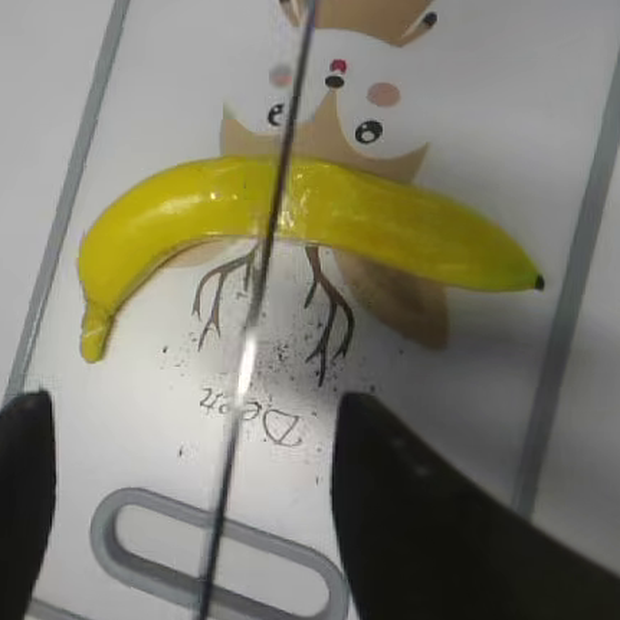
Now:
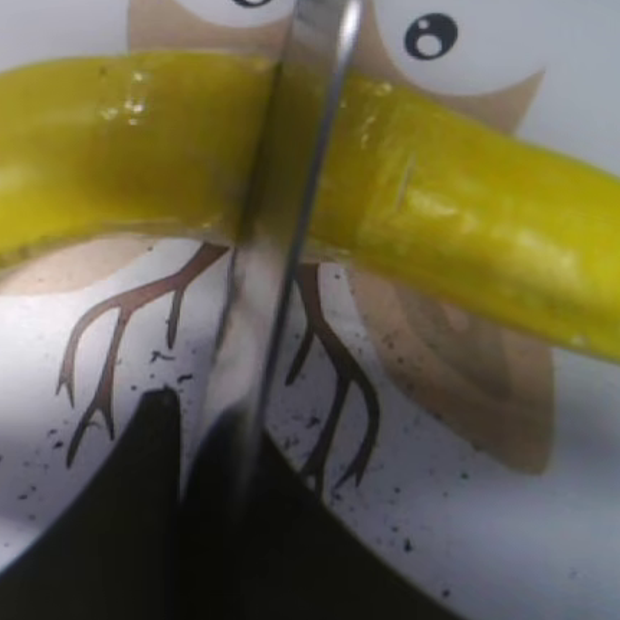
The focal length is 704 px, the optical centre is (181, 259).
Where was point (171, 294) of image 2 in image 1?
[245, 265]
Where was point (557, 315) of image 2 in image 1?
[409, 258]
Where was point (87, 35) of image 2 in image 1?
[201, 146]
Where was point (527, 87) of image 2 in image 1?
[420, 151]
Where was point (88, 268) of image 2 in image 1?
[205, 254]
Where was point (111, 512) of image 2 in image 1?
on the gripper
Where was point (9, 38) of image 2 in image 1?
[167, 151]
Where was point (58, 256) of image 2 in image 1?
[191, 249]
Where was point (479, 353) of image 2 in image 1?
[403, 288]
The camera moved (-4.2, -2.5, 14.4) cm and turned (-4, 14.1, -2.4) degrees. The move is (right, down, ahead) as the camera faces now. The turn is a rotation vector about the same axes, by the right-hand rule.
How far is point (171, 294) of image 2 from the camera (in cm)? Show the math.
In image 1: (245, 265)
Lens distortion: small
Without the rotation = (245, 265) rotated by (4, -14.1, 2.4) degrees = (71, 214)
Parallax in x = 71 − 171 = -100 px
Pixels from centre = 71 − 181 = -110 px
Depth = (focal length × move right − pixels from centre × move ahead) / parallax = (704 × (-4.2) − (-110) × 14.4) / (-100) = (-2956.8 − (-1584)) / (-100) = -1372.8 / (-100) = 13.7 cm
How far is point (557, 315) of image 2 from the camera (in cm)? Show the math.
In image 1: (409, 258)
Lens distortion: small
Without the rotation = (409, 258) rotated by (4, -14.1, 2.4) degrees = (229, 215)
Parallax in x = 229 − 557 = -328 px
Pixels from centre = 229 − 181 = 48 px
Depth = (focal length × move right − pixels from centre × move ahead) / parallax = (704 × (-4.2) − 48 × 14.4) / (-328) = (-2956.8 − 691.2) / (-328) = -3648 / (-328) = 11.1 cm
